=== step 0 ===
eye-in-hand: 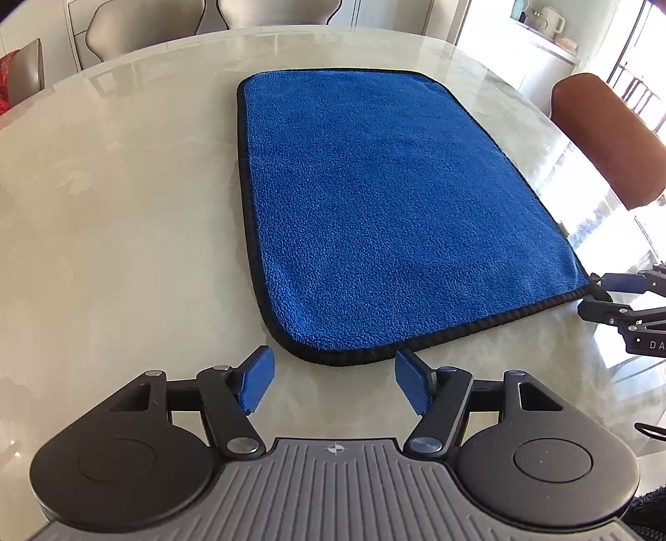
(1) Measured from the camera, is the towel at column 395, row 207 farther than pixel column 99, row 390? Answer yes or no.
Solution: Yes
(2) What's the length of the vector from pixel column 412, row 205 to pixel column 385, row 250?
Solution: About 0.052 meters, straight-line.
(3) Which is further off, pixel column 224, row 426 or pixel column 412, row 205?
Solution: Pixel column 412, row 205 is more distant.
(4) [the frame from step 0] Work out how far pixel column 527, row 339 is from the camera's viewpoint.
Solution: The depth is 0.189 meters.
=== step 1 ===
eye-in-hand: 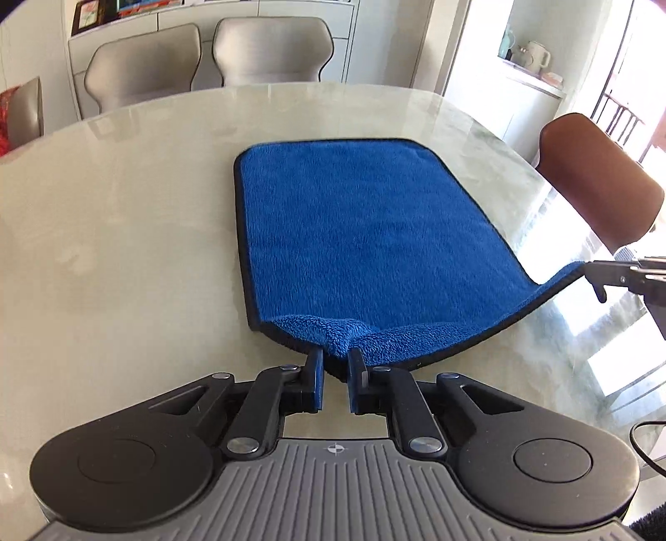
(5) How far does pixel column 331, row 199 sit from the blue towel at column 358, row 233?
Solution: Around 0.056 meters.
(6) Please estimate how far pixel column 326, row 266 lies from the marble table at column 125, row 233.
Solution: Looks like 0.212 meters.
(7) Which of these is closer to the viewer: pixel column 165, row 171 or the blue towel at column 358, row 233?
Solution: Should be the blue towel at column 358, row 233.
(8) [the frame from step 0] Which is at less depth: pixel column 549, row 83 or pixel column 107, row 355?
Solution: The closer one is pixel column 107, row 355.
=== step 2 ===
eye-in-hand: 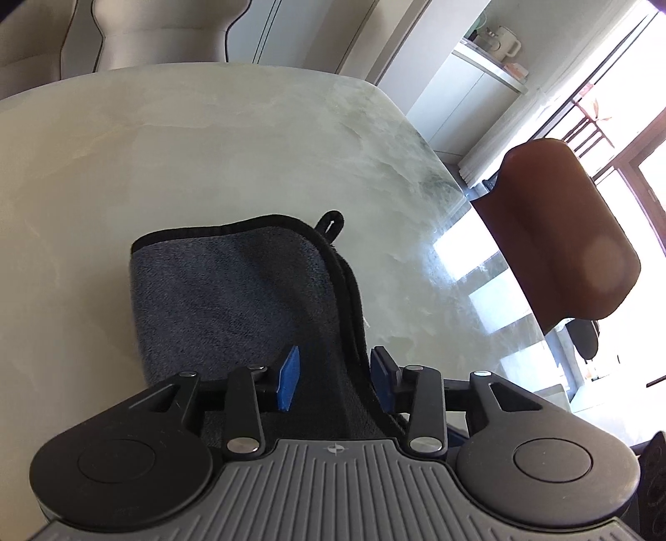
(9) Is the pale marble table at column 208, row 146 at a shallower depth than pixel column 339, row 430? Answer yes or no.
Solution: No
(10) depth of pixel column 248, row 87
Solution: That's 0.327 meters.
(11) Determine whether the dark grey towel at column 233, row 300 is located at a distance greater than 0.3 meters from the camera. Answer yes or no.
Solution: No
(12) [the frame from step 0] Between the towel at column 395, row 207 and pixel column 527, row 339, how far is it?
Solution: approx 0.137 meters
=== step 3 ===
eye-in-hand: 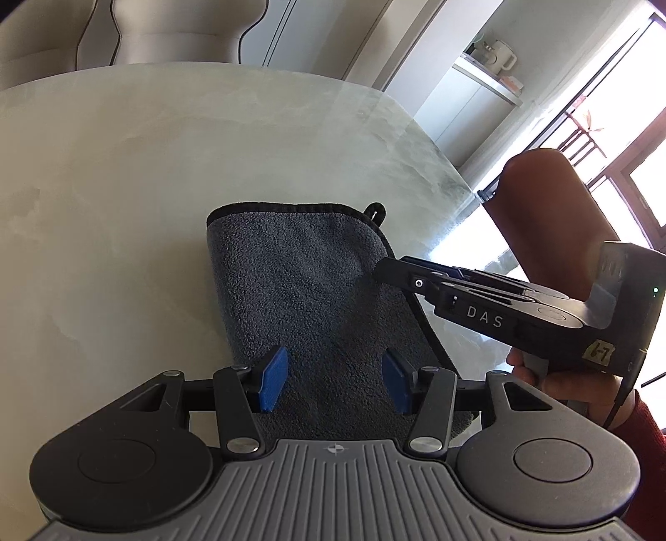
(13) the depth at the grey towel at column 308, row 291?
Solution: Approximately 0.189 meters.
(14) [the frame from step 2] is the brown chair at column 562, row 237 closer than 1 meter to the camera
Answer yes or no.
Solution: Yes
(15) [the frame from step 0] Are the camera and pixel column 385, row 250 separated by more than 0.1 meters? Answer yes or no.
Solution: Yes
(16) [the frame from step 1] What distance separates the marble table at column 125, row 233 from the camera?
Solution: 0.267 meters, roughly.
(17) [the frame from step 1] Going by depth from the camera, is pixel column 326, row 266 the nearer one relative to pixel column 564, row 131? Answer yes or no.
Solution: Yes
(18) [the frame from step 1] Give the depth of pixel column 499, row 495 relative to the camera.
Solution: Roughly 0.040 meters from the viewpoint.
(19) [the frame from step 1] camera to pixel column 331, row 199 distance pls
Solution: Looks like 0.315 meters.
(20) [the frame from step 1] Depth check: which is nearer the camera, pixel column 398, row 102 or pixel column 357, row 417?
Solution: Pixel column 357, row 417 is closest.
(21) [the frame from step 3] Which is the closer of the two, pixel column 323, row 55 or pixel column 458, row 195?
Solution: Closer: pixel column 458, row 195
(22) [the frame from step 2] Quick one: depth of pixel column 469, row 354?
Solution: Maybe 0.264 meters.
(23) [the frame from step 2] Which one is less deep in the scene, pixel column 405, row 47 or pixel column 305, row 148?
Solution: Pixel column 305, row 148.
